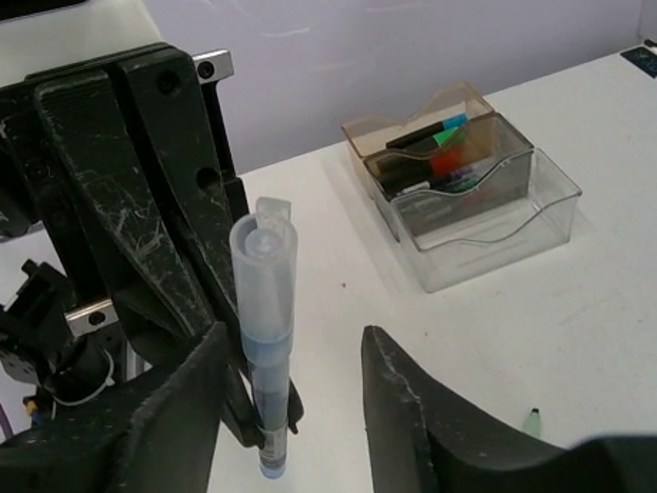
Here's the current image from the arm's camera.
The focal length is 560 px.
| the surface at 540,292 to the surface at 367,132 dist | 11.6 inches |
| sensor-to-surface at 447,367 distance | 19.1 inches |
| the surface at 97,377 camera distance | 20.3 inches |
